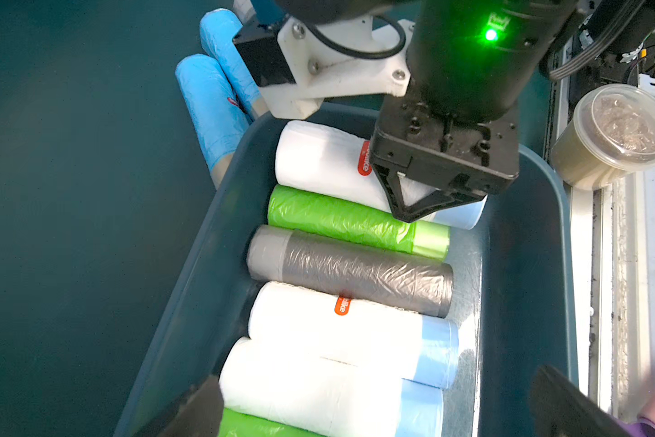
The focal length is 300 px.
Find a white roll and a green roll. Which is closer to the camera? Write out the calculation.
White roll: at (381, 413), depth ≈ 19.3 cm
Green roll: at (299, 210), depth ≈ 24.7 cm
Comparison: 19.3 < 24.7
Closer: white roll
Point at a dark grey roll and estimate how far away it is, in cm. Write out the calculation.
Position in the image: (302, 259)
Edge pixels: (249, 249), (451, 291)
Size in pixels = √((451 − 249)² + (291 − 249)²) = 206 px
Actual size ≈ 15.5 cm
Depth = focal length × actual size / size in pixels = 300 × 15.5 / 206 = 22.6 cm
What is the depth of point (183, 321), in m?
0.191
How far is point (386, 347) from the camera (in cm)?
20.6
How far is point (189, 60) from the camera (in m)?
0.299
